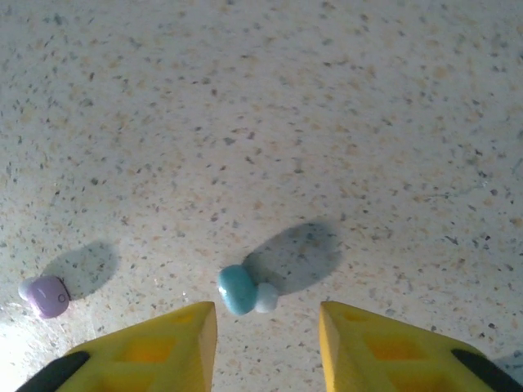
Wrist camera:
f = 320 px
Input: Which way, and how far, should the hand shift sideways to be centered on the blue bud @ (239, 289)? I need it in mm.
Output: 11 left
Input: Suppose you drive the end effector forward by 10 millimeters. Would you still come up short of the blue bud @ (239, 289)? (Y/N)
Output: Y
